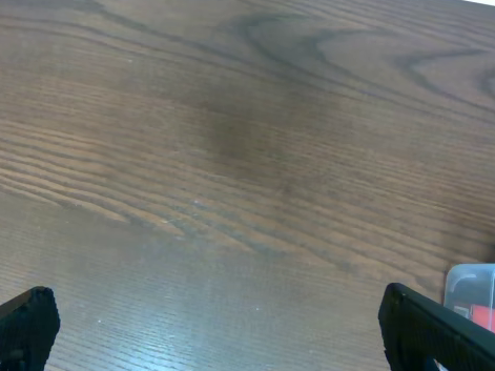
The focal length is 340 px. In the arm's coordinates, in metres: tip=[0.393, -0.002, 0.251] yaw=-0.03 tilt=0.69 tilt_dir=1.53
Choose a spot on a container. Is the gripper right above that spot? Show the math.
Container: at (494, 293)
Where the gripper would land: (204, 273)
Gap right in the picture ≈ 0.254 m
Gap up in the picture ≈ -0.012 m
Picture right, in the arm's axes = (cos(yaw), sin(yaw)) = (cos(-0.03), sin(-0.03)) = (1.000, -0.030)
Picture up, in the arm's axes = (-sin(yaw), cos(yaw)) = (0.030, 1.000)
Move = gap right · picture right + gap up · picture up = 0.254 · (1.000, -0.030) + (-0.012) · (0.030, 1.000) = (0.254, -0.020) m
Goal = tip + move = (0.393, -0.002) + (0.254, -0.020) = (0.647, -0.022) m
Distance to move = √(0.254² + (-0.020)²) = 0.255 m
Lined up (within 0.02 m)? 0.255 ≥ 0.02, so no
